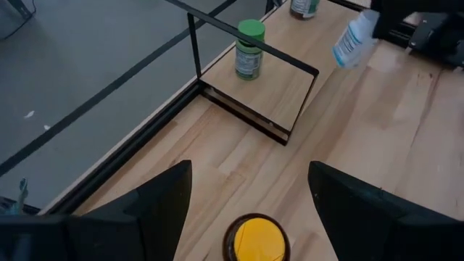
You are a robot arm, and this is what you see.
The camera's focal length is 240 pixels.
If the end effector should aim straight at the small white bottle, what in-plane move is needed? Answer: right by 18.1 centimetres; up by 6.2 centimetres
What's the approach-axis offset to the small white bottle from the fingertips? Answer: 29.7 centimetres
